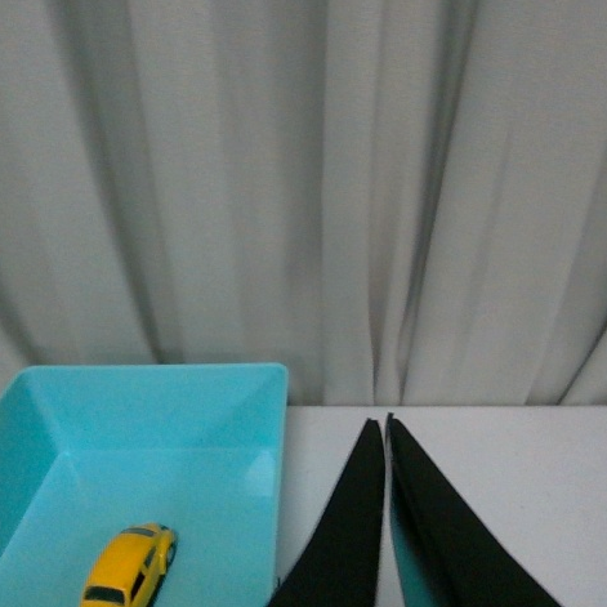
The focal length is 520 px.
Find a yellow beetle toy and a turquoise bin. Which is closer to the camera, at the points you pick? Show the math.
Yellow beetle toy: pixel (130, 572), depth ≈ 35.7 cm
Turquoise bin: pixel (71, 476), depth ≈ 48.2 cm
Comparison: 35.7 < 48.2
Closer to the camera: yellow beetle toy
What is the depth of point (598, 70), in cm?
36.2
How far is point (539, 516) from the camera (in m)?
0.46
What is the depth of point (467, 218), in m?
0.42
